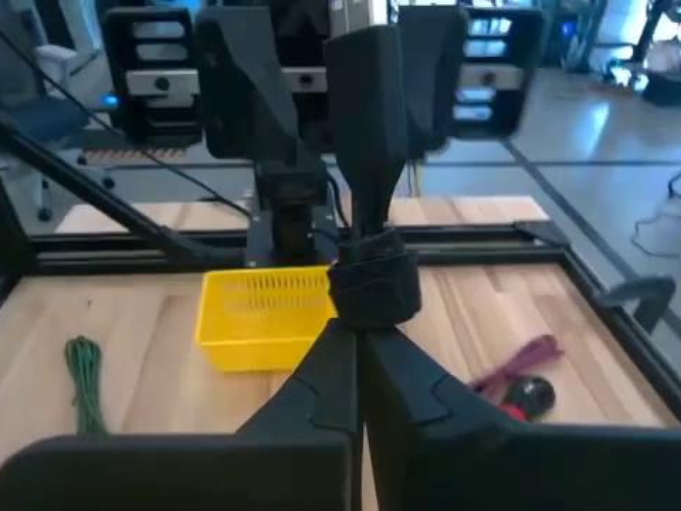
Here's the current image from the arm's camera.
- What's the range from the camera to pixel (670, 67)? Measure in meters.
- around 4.002 m
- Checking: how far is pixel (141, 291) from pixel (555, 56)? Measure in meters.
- around 5.089 m
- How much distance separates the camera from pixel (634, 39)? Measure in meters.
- around 4.402 m
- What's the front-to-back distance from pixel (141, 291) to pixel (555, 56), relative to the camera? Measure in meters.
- around 4.057 m
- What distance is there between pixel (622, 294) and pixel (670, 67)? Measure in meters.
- around 4.506 m
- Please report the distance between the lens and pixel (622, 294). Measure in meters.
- around 0.553 m
